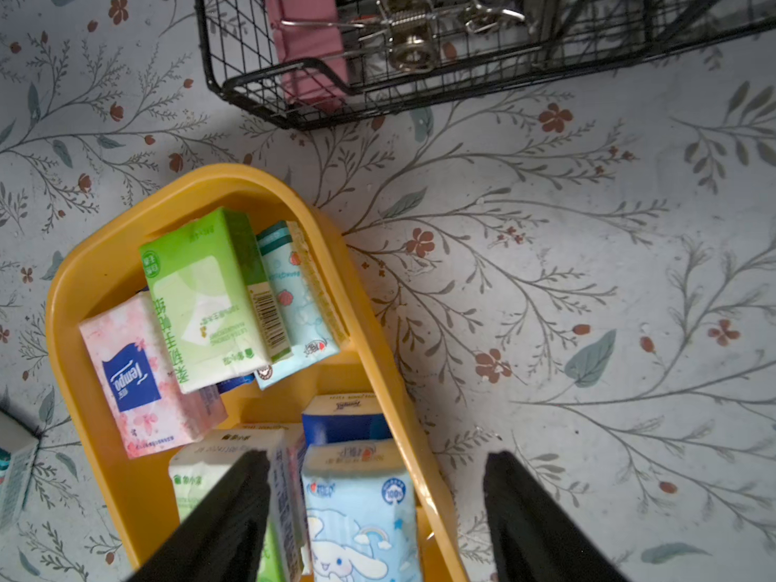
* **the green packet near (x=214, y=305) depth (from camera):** 0.170 m
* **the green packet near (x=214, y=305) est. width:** 0.055 m
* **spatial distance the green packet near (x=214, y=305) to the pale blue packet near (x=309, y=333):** 0.050 m
